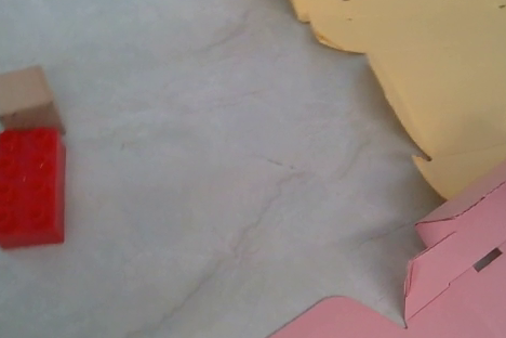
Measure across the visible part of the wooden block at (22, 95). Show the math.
True span: about 3.4 cm
Opposite edges: (16, 70), (31, 127)
Span in the image = sqrt((31 - 16)^2 + (127 - 70)^2) = 59 px
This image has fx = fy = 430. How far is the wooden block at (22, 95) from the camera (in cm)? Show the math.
Depth = focal length * true span / span in the image = 430 * 3.4 / 59 = 24.8 cm
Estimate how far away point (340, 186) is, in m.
0.269
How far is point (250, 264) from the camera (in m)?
0.238
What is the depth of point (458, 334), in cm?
23.5
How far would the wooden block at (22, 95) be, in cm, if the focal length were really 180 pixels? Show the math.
Depth = focal length * true span / span in the image = 180 * 3.4 / 59 = 10.4 cm
